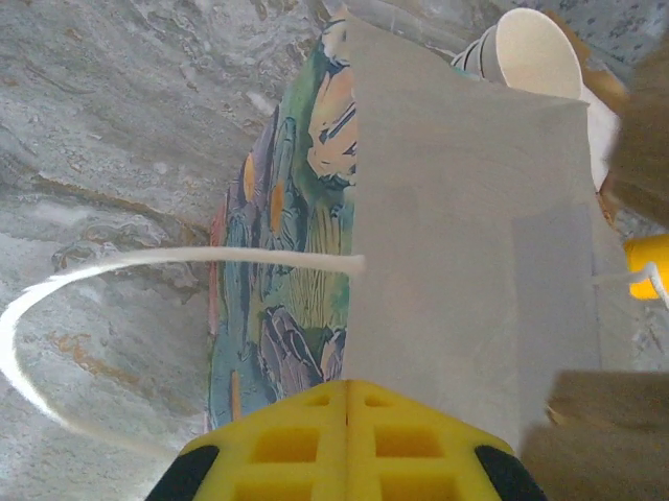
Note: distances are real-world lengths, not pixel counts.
Prompt: Now find how far the point at (x=118, y=151) is from the point at (x=170, y=141).
Response: 4.2 cm

Prompt: Now find how far the point at (x=81, y=147) is from the point at (x=220, y=77).
Response: 13.5 cm

Prompt: Now find how far the point at (x=474, y=31) is from the point at (x=284, y=320).
Response: 55.4 cm

Prompt: Find which of the point at (x=209, y=114) and the point at (x=474, y=31) lies farther from the camera.
Response: the point at (x=474, y=31)

